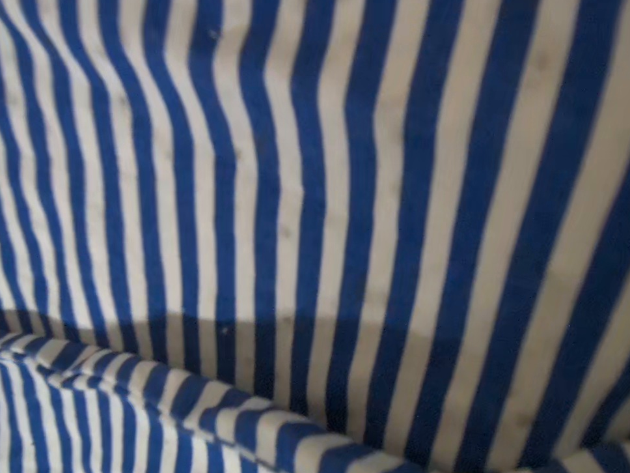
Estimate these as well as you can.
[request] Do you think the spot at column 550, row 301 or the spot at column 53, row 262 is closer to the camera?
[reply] spot at column 550, row 301
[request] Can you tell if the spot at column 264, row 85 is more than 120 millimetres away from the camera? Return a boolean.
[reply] False
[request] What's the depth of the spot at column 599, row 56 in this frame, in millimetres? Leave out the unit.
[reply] 65
